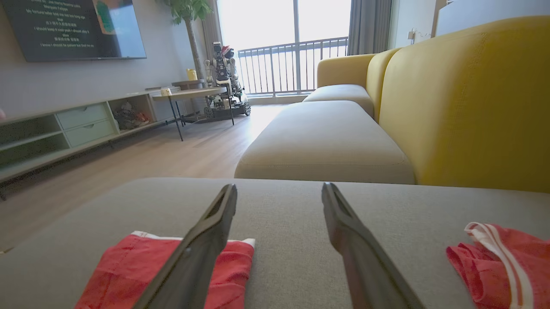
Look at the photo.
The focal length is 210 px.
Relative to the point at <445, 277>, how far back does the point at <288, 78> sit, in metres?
3.26 m.
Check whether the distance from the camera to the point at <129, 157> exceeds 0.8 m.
Yes.
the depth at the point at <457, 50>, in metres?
0.46 m.
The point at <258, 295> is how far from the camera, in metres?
0.23 m.
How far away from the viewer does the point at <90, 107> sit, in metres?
1.81 m.
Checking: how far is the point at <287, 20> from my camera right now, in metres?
3.24 m.
